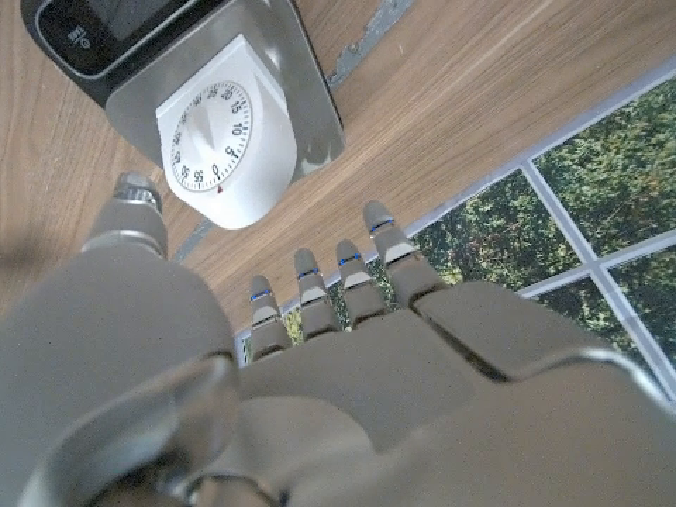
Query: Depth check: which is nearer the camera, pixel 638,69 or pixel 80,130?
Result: That's pixel 80,130.
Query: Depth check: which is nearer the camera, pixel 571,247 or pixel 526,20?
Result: That's pixel 526,20.
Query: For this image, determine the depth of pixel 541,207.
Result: About 410 millimetres.
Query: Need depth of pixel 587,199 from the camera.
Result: Approximately 389 millimetres.
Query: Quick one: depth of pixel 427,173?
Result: About 407 millimetres.
